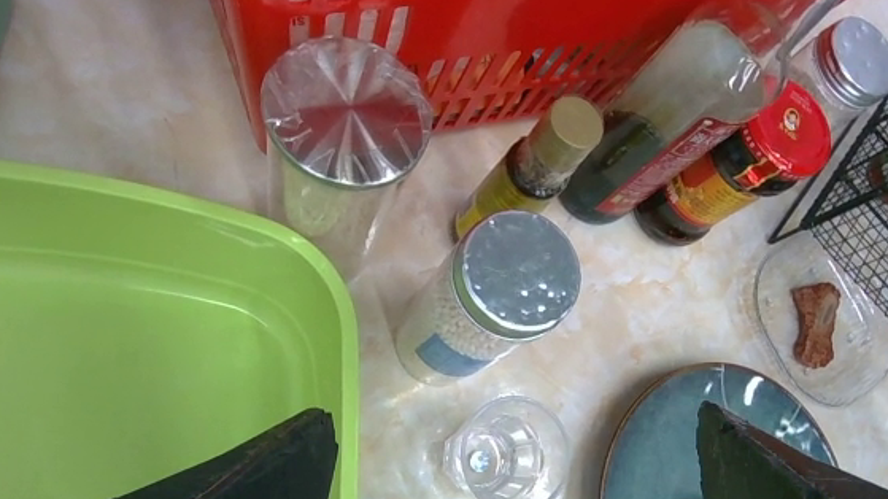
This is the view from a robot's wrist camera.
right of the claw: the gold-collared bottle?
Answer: Yes
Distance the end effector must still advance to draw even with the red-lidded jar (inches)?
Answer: Approx. 9.5 inches
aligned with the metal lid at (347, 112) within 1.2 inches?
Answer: No
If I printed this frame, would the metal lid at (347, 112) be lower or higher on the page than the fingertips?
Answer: Higher
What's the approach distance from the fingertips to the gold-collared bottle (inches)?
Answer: Approx. 7.4 inches
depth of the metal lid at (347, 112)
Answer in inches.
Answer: Approx. 10.0 inches
